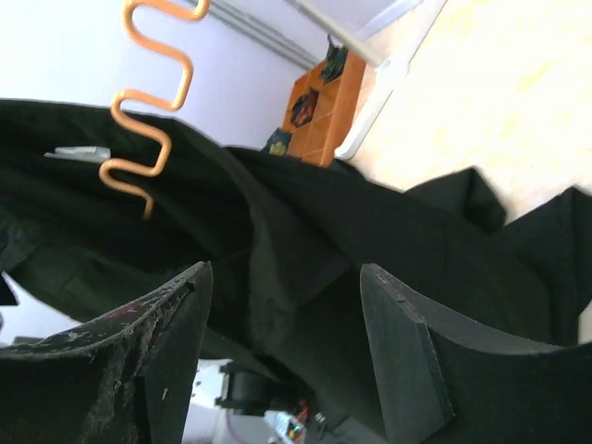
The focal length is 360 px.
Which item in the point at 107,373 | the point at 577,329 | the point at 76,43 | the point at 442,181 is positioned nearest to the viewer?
the point at 107,373

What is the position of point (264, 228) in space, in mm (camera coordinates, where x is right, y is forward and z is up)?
(-18, 211, -2)

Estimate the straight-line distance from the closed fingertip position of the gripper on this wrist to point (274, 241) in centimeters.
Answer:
6.4

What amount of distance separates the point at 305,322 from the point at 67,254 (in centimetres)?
15.0

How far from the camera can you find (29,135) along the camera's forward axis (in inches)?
7.98

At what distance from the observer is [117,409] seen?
0.068 meters

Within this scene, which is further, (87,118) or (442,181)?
(442,181)

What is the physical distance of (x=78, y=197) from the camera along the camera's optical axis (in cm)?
21.7

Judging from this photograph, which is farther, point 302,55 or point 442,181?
point 302,55

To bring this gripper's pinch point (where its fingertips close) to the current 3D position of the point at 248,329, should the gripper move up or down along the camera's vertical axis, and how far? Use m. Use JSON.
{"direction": "down", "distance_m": 0.045}

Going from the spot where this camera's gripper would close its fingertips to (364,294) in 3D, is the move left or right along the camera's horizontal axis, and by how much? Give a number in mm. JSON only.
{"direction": "right", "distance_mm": 31}

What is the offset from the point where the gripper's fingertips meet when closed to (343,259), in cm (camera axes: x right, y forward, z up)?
(3.6, 9.5, -0.3)

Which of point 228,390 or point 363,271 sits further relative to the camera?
point 228,390

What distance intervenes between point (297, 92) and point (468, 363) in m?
0.990

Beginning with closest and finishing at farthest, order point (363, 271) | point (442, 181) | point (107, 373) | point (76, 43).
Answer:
point (107, 373)
point (363, 271)
point (442, 181)
point (76, 43)

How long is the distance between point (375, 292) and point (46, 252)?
193 mm

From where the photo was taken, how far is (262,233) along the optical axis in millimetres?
212

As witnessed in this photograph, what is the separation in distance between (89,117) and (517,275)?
1.091ft

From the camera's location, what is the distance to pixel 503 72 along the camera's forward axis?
1.547 feet

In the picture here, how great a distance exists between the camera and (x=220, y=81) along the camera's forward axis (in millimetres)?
891

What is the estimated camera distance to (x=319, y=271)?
0.228 m

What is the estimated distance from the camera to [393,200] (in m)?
0.258

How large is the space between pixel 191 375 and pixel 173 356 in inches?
0.90

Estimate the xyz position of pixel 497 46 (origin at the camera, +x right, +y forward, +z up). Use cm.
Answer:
(27.7, 49.3, 24.5)

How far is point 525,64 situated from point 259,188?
0.424 m

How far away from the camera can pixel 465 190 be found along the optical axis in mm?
444

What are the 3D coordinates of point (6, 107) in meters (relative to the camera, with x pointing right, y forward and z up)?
(-0.156, 0.192, 0.063)
